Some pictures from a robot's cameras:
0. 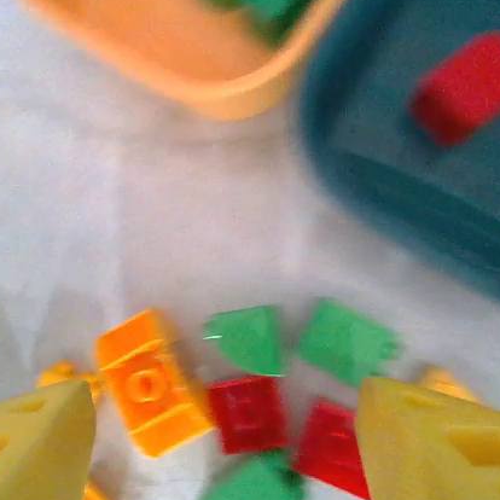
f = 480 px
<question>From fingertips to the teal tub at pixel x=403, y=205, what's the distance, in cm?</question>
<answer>18.0 centimetres.</answer>
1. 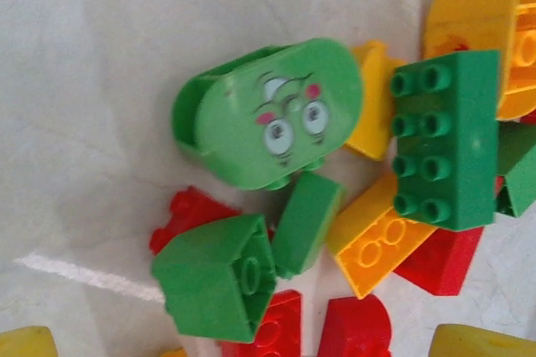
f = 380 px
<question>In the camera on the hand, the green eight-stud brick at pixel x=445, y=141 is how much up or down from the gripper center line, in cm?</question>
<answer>3.4 centimetres up.</answer>
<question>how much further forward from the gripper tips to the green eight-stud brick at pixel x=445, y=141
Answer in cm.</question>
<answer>6.2 centimetres.</answer>
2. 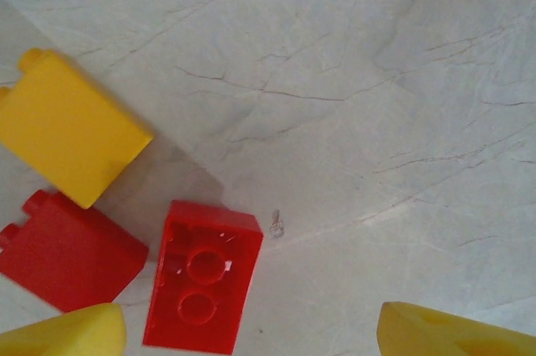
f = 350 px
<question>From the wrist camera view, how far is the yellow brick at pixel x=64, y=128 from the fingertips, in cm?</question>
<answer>7.9 centimetres.</answer>
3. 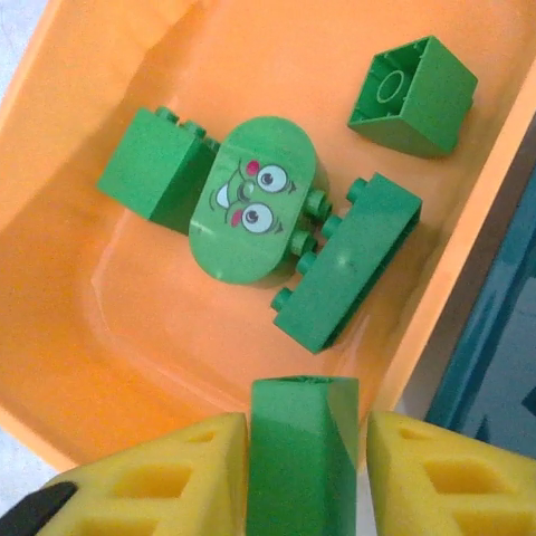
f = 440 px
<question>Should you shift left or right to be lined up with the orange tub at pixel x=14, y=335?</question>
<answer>Left.</answer>
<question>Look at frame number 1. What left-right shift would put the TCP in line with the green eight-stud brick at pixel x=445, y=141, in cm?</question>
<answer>7.4 centimetres to the right.</answer>
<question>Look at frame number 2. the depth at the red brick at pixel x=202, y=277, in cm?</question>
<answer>11.5 centimetres.</answer>
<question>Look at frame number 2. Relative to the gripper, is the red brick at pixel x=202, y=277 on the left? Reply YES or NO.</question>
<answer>YES.</answer>
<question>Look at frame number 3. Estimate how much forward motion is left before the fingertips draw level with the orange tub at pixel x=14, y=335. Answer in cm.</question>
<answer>7.0 centimetres.</answer>
